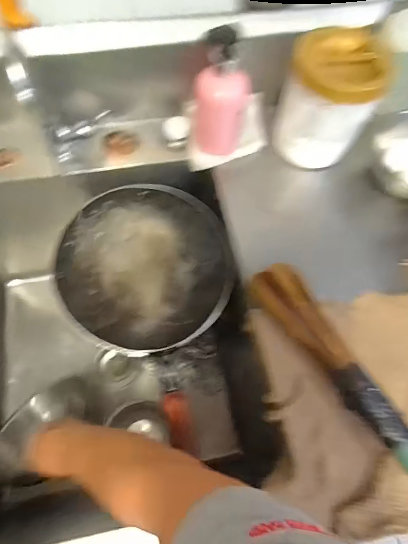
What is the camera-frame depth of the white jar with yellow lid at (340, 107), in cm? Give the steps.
Edges: (352, 28), (314, 170)
True size across the view ≈ 23.6 cm
Apparent size = √((352 - 314)² + (170 - 28)²) = 147 px
Focal length ≈ 340 px
Depth = focal length · true size / apparent size = 340 · 23.6 / 147 = 54.6 cm
